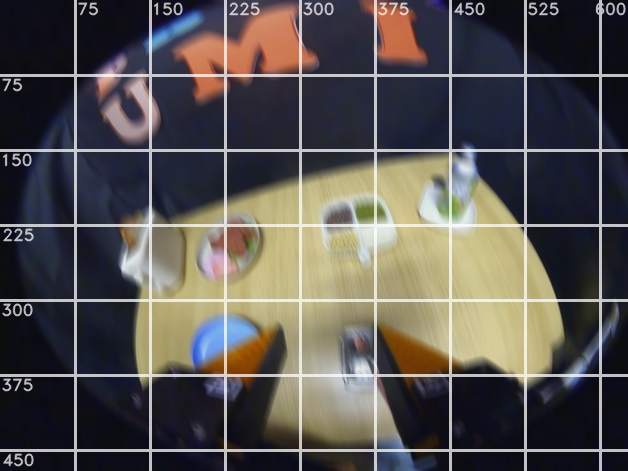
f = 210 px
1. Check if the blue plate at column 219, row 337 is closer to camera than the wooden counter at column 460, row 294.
no
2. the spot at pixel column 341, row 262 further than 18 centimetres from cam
yes
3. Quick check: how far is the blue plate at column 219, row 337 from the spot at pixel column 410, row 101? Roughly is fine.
approx. 86 centimetres
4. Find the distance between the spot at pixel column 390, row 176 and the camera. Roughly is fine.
approx. 55 centimetres
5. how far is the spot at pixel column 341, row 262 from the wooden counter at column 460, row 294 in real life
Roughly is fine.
approx. 25 centimetres
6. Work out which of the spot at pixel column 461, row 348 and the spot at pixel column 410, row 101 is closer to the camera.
the spot at pixel column 461, row 348
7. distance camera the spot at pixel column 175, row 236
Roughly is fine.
approx. 57 centimetres
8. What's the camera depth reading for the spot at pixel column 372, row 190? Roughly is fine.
approx. 54 centimetres
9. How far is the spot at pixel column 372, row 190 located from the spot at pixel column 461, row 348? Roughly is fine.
approx. 47 centimetres
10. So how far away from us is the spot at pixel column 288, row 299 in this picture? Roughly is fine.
approx. 40 centimetres
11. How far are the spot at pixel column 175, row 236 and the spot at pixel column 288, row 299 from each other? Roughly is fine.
approx. 44 centimetres
